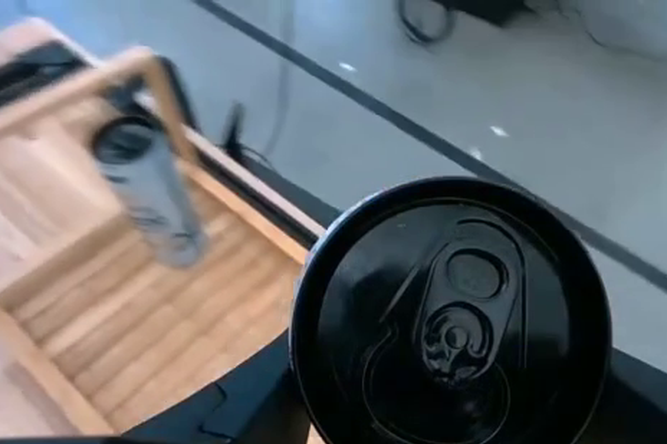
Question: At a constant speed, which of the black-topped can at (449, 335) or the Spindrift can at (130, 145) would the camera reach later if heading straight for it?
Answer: the Spindrift can

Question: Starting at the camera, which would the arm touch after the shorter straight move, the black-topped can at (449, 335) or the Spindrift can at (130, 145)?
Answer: the black-topped can

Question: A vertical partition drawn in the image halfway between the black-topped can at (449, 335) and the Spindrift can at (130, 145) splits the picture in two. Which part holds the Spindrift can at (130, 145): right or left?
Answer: left

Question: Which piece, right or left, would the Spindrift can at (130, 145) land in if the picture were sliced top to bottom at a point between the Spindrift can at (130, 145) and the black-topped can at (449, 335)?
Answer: left

